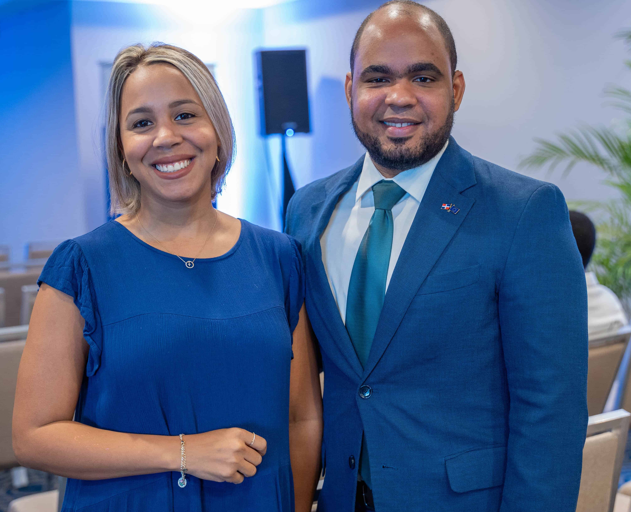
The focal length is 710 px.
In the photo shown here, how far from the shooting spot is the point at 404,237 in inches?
61.6

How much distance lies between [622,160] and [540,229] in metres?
3.96

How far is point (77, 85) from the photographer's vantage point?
838 centimetres

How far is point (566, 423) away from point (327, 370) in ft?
1.73

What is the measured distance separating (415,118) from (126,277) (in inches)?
27.5

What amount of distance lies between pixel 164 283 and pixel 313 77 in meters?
8.12

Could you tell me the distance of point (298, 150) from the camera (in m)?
9.67

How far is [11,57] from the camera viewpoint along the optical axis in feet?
31.0

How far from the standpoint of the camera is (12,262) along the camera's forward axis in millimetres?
4879

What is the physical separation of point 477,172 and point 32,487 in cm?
321

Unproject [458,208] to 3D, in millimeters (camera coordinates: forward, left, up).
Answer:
(1489, -298, 100)

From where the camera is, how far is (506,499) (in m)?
1.43

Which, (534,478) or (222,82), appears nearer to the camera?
(534,478)

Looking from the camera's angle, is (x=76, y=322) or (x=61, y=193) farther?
(x=61, y=193)

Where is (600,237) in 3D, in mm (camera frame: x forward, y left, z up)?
(5110, -2037, 135)

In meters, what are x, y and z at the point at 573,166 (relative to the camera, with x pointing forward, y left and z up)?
(6.08, -2.19, 0.76)

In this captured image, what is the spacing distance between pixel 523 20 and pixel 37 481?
5429 mm

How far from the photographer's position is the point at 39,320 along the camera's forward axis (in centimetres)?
141

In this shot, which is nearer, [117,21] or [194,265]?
[194,265]

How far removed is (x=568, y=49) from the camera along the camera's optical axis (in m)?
6.12

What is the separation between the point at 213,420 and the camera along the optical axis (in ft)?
4.89
